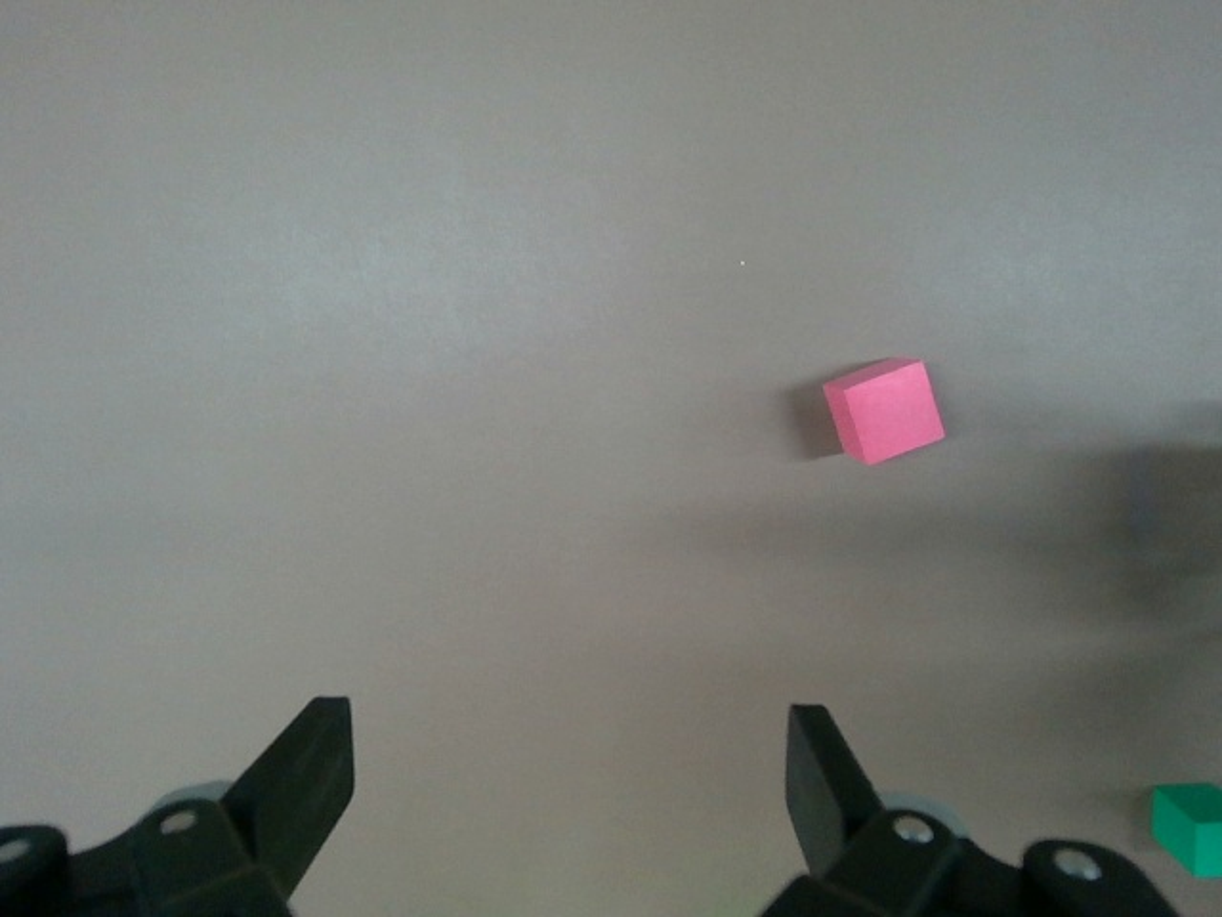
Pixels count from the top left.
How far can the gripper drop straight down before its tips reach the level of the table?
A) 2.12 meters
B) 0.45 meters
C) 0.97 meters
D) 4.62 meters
B)
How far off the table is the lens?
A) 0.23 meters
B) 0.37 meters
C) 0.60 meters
C)
